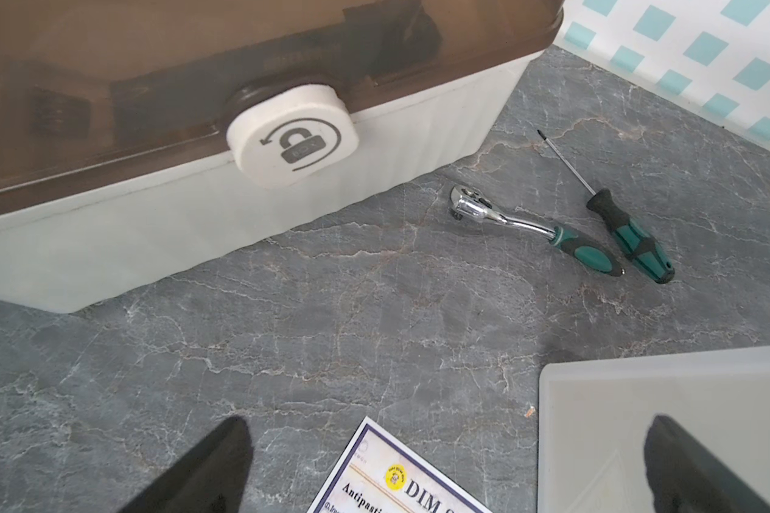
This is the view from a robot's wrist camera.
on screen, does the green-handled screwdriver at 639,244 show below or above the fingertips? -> above
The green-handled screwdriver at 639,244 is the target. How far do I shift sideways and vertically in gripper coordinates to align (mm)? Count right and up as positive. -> (+161, -87)
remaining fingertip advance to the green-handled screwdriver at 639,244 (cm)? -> 22.4
